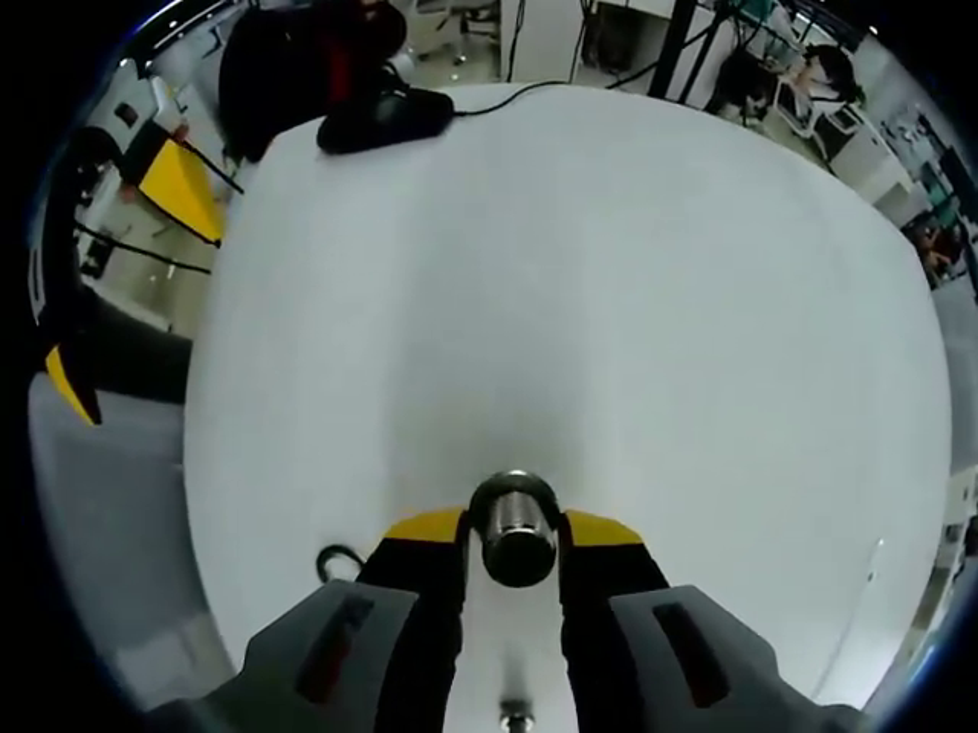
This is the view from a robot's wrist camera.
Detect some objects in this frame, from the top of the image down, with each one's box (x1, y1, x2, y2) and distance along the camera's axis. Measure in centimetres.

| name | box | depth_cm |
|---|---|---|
| black computer mouse | [316, 86, 454, 154] | 16.8 |
| black rubber ring | [315, 544, 365, 583] | 13.0 |

